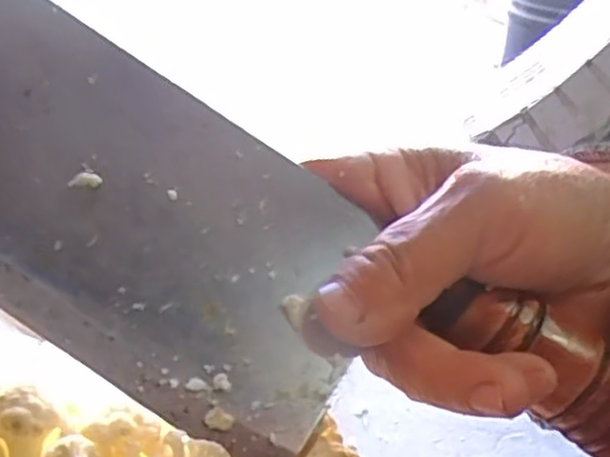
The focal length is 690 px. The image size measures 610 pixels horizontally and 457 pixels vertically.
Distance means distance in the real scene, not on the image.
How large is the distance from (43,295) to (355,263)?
0.076 m

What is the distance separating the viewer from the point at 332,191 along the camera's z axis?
0.201m

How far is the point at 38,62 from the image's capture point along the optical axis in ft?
0.648

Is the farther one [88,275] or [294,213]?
[294,213]

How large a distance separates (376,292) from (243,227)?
0.042 m

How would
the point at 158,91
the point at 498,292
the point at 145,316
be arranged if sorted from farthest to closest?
the point at 158,91 > the point at 498,292 > the point at 145,316

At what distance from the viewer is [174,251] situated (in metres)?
0.175

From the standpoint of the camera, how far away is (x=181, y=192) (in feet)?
0.613

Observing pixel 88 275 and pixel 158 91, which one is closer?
pixel 88 275

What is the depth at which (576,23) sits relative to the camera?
1.625m

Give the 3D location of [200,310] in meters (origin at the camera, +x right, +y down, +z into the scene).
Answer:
(-0.026, 0.021, 0.168)

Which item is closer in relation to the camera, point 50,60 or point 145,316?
point 145,316

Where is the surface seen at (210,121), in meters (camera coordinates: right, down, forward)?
(-0.028, -0.030, 0.204)

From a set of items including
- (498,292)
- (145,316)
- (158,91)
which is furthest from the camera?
(158,91)

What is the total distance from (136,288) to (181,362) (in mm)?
22

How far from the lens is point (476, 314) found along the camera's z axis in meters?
0.184

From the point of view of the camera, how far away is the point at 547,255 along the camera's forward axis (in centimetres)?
17.6

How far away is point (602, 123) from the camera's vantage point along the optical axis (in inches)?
57.76

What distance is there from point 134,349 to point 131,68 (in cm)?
9.1

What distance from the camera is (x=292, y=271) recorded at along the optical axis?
0.183m

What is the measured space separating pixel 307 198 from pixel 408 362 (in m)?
0.056

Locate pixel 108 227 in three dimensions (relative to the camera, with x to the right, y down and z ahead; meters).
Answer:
(-0.050, 0.000, 0.174)

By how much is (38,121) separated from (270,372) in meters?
0.092
